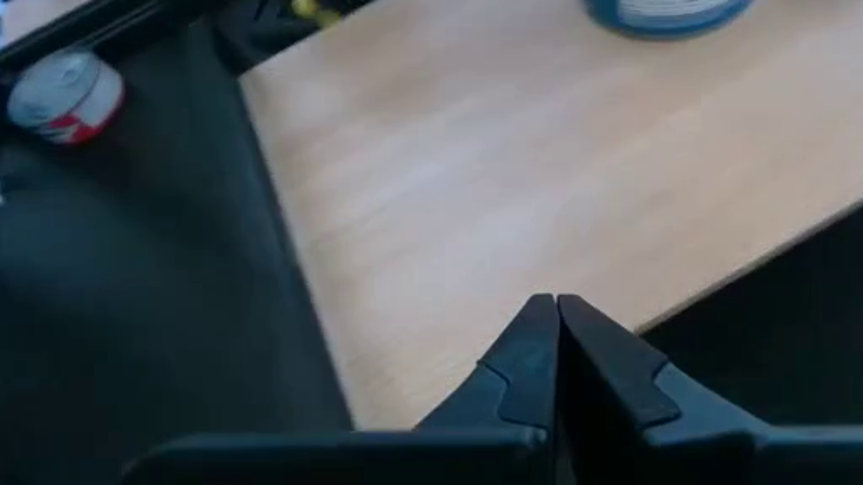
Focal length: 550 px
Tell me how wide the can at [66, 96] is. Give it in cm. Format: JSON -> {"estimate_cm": 9}
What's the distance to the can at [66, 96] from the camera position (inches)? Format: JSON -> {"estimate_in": 18}
